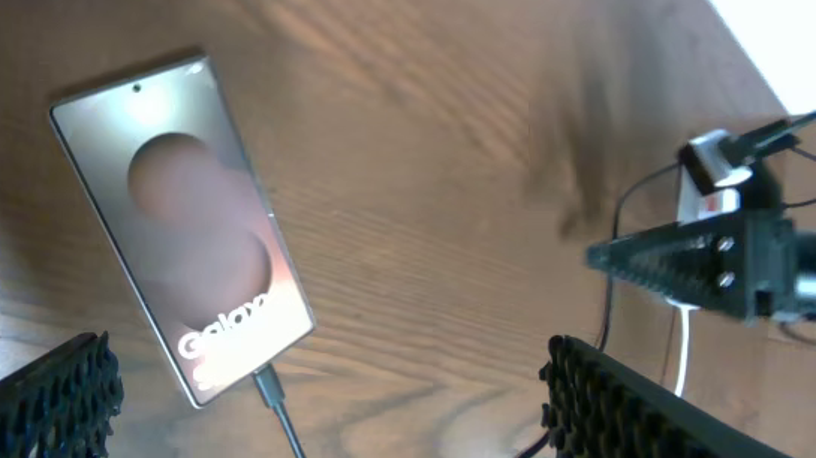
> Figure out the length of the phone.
roughly 161mm
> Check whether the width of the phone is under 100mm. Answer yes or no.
yes
